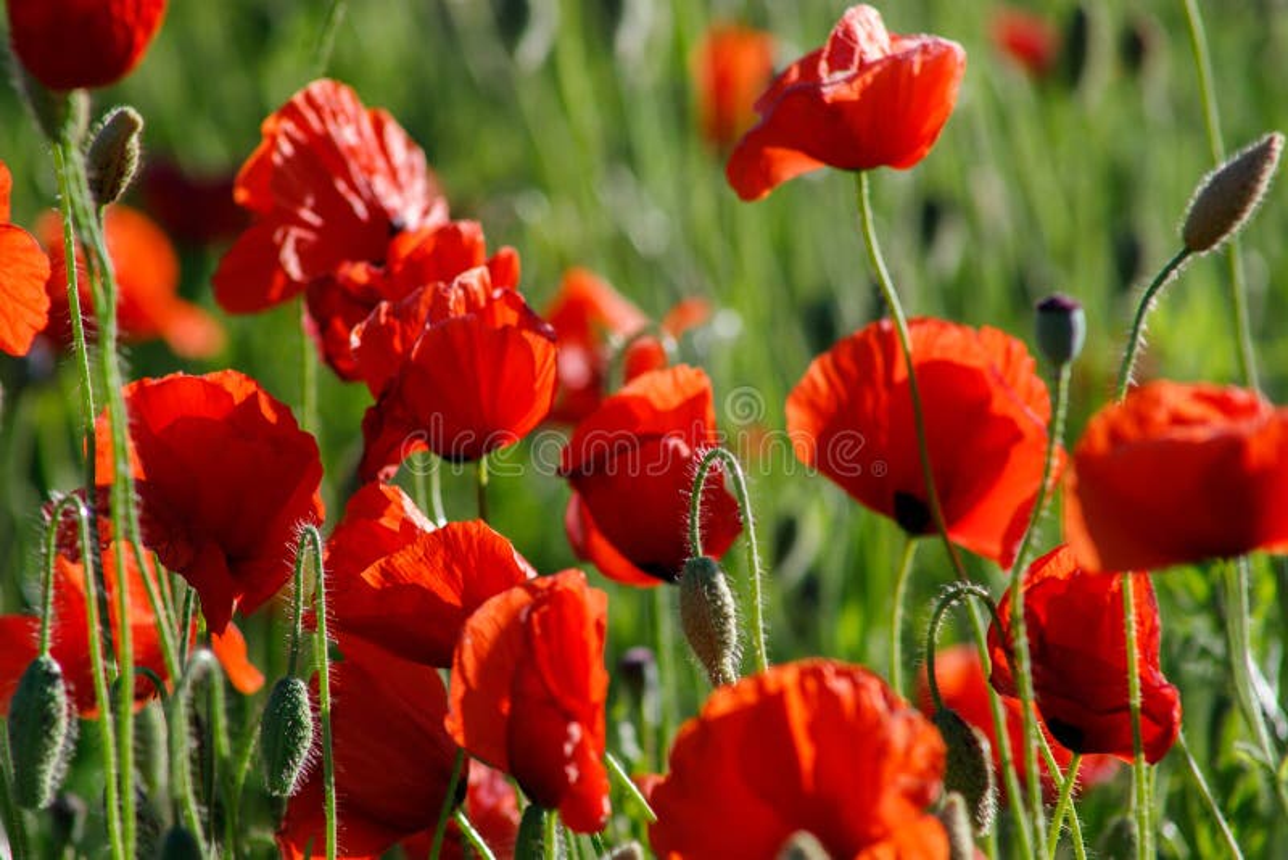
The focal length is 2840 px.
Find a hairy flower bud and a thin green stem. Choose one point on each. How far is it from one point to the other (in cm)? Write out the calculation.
Hairy flower bud: at (41, 733), depth ≈ 44.1 cm
Thin green stem: at (907, 358), depth ≈ 47.4 cm
Gap in the image plane ≈ 15.0 cm
Depth gap = 47.4 - 44.1 = 3.3 cm
Total distance = √(gap in the image plane² + depth gap²) = √(15.0² + 3.3²) = 15.4 cm
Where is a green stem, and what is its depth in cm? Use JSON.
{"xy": [751, 541], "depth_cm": 46.0}
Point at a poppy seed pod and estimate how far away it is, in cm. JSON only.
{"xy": [710, 619], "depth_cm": 46.1}
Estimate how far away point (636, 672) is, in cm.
55.6
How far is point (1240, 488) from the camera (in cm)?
40.2
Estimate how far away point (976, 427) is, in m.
0.498
